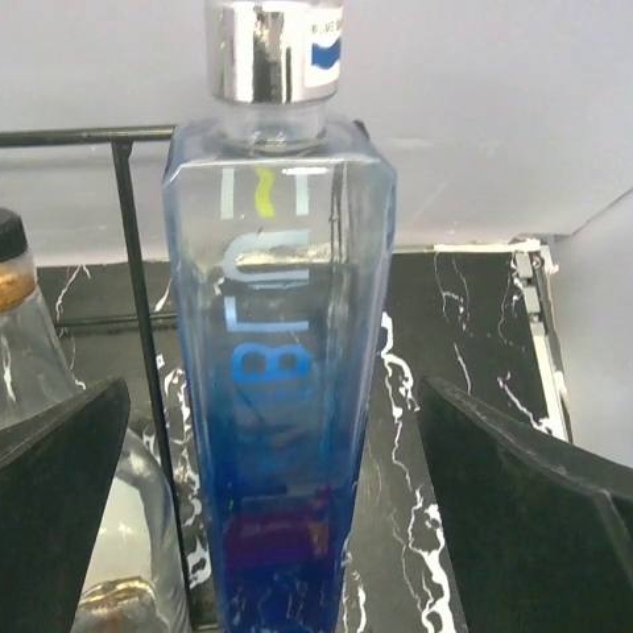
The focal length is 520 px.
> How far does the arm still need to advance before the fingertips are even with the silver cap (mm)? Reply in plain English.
Estimated 43 mm.
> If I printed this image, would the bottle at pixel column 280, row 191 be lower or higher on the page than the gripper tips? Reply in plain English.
In the image, the bottle at pixel column 280, row 191 appears higher than the gripper tips.
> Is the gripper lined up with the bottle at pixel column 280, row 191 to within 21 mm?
No
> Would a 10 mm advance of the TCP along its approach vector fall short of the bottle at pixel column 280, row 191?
Yes
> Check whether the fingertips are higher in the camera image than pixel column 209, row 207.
No.
